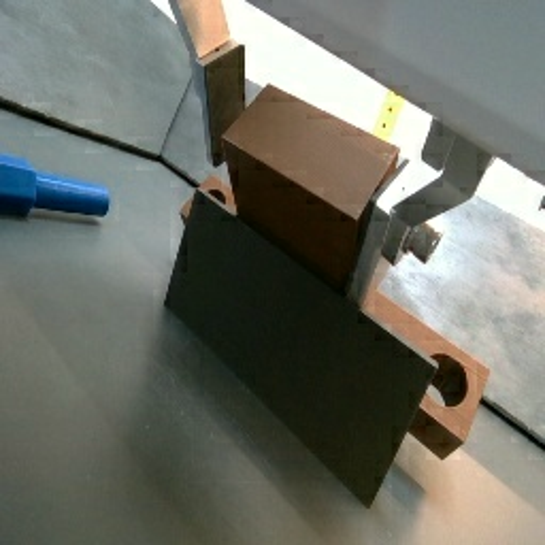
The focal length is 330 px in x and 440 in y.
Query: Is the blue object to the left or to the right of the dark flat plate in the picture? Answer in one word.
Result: Left
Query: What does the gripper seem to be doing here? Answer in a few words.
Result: Gripping a brown block
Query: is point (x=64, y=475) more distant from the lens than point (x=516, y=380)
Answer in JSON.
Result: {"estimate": false}
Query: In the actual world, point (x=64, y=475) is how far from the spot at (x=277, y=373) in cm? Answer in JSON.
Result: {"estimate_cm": 8.3}
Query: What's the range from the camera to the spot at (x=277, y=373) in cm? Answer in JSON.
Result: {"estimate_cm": 14.4}
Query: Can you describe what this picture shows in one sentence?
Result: A gripper's jaws are around a brown block above a gray surface, with a dark flat plate and a copper-colored piece with holes close by and a blue object off to the left.
